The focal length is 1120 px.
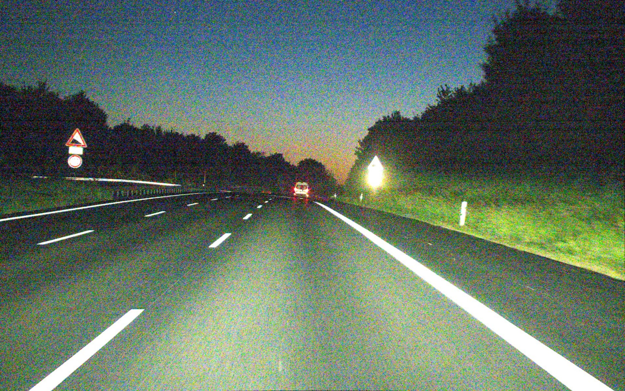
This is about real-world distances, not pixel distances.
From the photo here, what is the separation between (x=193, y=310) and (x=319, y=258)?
8582 millimetres

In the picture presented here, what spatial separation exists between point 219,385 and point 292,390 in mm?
586

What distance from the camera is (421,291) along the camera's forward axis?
15239mm

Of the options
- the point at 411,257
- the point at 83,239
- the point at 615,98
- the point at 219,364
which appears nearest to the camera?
the point at 219,364

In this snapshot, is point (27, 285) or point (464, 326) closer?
point (464, 326)

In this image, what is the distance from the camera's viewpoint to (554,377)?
8585 millimetres

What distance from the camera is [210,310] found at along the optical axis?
1277cm

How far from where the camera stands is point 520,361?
940 centimetres

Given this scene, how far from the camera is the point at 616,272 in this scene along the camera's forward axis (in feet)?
60.5

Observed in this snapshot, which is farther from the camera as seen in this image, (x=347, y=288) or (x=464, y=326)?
(x=347, y=288)

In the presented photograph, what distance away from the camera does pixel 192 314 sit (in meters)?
12.3

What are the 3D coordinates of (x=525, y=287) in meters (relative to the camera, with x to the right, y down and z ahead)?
(3.07, 1.36, 15.93)

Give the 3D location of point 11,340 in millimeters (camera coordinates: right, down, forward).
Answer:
(-2778, 1368, 10355)

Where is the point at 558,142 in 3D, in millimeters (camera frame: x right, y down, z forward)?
(8291, -1625, 37323)

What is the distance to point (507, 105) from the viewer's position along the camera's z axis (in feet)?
182

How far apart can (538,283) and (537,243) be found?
1003 cm

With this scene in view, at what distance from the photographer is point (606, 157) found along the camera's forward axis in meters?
32.9

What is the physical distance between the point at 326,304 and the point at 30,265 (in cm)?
687

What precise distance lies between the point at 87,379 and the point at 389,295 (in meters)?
6.79

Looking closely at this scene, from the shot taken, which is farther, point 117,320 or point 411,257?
point 411,257

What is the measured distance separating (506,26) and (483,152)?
34.5 feet

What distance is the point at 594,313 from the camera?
12.7m

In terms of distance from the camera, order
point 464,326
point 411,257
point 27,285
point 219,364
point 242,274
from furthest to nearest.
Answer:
point 411,257, point 242,274, point 27,285, point 464,326, point 219,364
